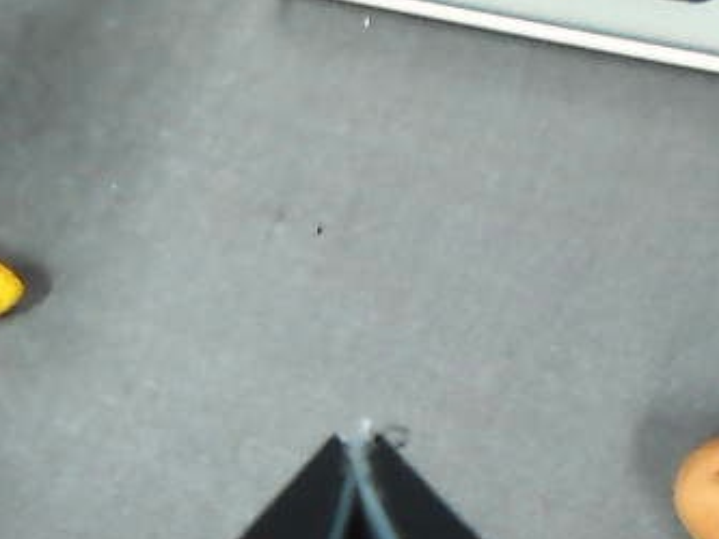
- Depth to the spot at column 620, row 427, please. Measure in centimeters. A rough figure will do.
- 46 centimeters.
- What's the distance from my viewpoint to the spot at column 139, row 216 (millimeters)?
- 544 millimeters.
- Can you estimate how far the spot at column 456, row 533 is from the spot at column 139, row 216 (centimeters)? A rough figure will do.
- 47 centimeters.
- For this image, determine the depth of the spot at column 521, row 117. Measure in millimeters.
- 537 millimeters.
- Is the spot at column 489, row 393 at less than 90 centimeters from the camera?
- Yep.
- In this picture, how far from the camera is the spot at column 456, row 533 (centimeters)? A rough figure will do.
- 10 centimeters.
